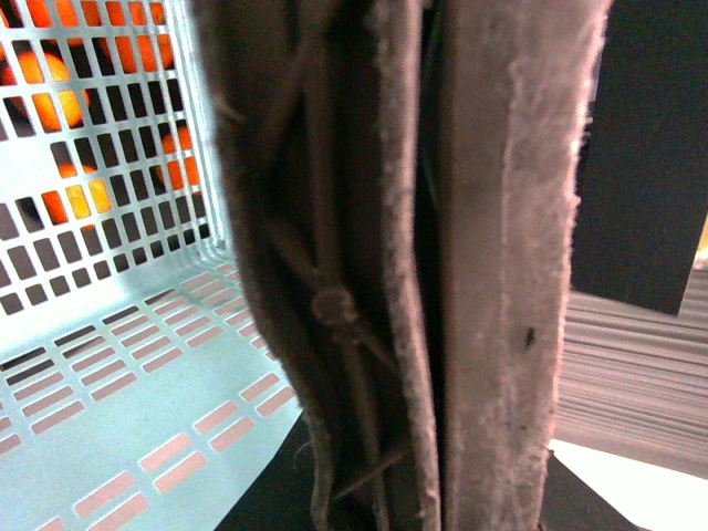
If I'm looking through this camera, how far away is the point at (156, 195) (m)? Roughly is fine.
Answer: 0.33 m
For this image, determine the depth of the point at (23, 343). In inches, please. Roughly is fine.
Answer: 12 in
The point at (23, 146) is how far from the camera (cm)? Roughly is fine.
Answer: 26 cm
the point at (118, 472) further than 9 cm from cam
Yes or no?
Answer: Yes
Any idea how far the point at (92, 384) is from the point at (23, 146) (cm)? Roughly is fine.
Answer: 15 cm
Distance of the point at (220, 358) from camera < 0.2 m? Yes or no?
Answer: No
